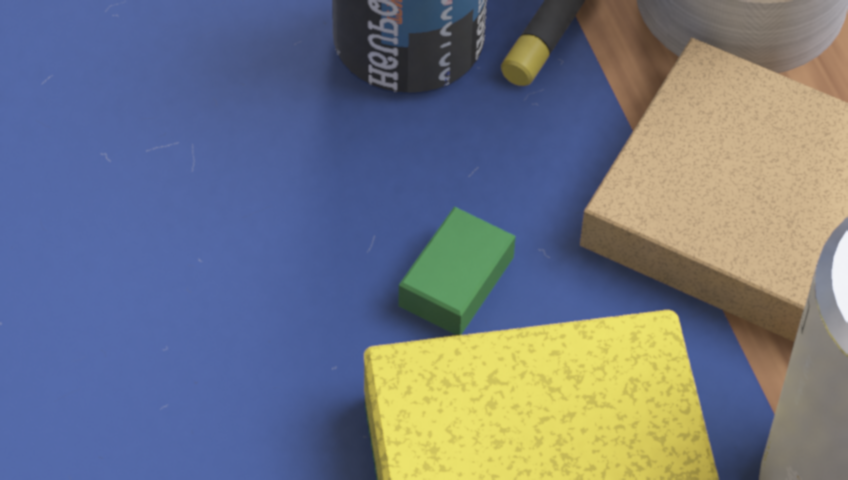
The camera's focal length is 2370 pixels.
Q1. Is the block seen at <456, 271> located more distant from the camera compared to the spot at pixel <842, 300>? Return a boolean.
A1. True

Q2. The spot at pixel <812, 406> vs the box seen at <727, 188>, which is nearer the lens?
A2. The spot at pixel <812, 406> is closest.

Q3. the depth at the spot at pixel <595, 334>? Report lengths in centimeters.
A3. 73.0 centimeters.

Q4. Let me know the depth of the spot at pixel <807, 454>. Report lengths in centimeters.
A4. I'd say 67.5 centimeters.

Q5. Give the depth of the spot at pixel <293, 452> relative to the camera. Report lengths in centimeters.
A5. It's about 74.1 centimeters away.

